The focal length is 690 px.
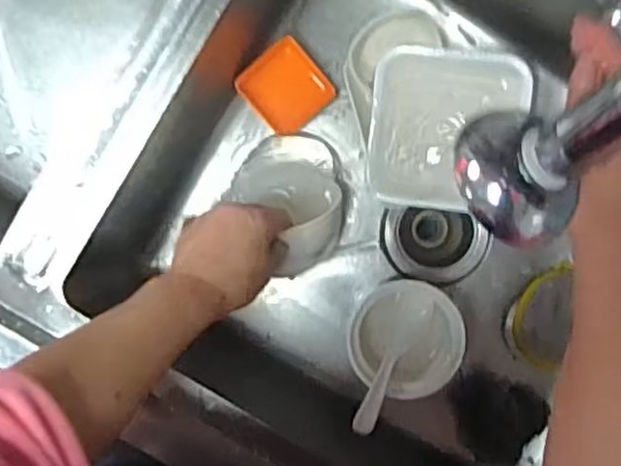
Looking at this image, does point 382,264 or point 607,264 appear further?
point 382,264

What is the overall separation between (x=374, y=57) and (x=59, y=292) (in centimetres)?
36.6

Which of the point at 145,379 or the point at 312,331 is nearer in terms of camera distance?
the point at 145,379

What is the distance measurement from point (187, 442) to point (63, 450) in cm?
21.3

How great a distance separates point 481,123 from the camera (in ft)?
0.945

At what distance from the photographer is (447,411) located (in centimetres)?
73.7

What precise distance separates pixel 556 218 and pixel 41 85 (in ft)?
2.038

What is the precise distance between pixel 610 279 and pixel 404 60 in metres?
0.384

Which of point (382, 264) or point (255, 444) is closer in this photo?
point (255, 444)

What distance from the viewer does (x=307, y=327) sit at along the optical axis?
29.53 inches

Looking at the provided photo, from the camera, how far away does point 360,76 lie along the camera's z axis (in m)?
0.699

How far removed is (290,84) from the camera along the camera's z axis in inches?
28.08

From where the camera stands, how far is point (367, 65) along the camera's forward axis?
0.694 metres

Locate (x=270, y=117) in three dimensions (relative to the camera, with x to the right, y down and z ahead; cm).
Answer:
(-3.9, -11.7, 72.0)

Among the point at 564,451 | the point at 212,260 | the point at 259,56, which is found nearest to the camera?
the point at 564,451

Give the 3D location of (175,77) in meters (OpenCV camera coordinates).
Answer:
(-0.100, -0.116, 0.541)

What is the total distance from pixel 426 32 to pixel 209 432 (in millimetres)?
427

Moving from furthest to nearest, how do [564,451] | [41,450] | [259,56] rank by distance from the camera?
[259,56]
[564,451]
[41,450]

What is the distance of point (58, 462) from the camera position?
34.7 cm

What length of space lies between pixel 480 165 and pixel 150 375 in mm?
245

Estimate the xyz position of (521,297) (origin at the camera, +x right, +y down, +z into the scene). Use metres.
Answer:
(0.225, 0.069, 0.720)

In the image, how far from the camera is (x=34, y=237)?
1.819ft

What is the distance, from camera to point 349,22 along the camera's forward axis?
0.718 meters
